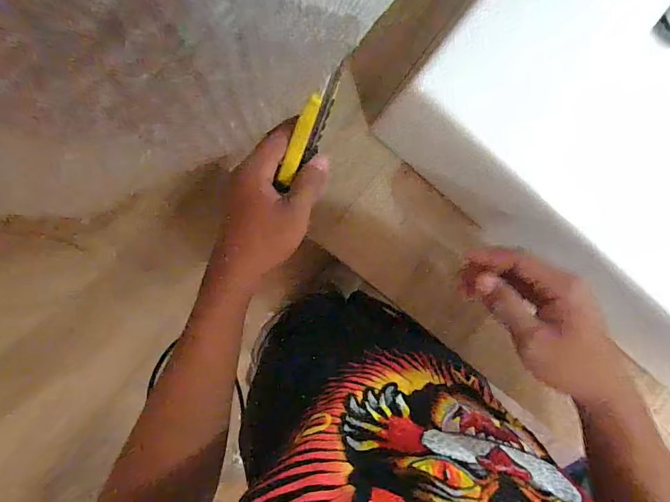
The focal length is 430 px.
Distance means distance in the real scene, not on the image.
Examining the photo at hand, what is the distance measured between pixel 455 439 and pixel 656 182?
57.6cm

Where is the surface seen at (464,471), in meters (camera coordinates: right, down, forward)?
(0.072, 0.123, 0.233)

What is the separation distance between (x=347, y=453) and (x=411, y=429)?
0.169 feet

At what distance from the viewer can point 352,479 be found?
0.702ft

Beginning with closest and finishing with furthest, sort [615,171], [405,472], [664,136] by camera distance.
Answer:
[405,472]
[664,136]
[615,171]

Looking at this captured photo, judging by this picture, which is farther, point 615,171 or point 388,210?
point 615,171

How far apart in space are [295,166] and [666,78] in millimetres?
577

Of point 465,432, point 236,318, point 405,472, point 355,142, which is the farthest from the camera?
point 355,142

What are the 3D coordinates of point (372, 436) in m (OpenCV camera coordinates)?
(0.023, 0.109, 0.249)

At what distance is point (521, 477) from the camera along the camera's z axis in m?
0.239

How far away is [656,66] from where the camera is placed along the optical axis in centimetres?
59.8

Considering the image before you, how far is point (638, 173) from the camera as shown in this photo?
2.131 feet

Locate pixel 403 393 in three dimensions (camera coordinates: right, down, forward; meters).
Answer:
(0.049, 0.102, 0.302)

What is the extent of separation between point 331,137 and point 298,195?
15.4cm

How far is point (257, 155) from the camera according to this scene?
321mm

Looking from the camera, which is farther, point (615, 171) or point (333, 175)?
point (615, 171)

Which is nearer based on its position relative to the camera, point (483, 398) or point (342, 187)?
point (483, 398)

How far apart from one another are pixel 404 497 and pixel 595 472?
0.180m

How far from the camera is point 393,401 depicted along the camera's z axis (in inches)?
11.46

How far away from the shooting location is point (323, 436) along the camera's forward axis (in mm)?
241

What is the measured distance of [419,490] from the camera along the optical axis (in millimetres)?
209

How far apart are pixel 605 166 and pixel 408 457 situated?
646 mm

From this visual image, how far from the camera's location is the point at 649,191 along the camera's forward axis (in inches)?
24.94
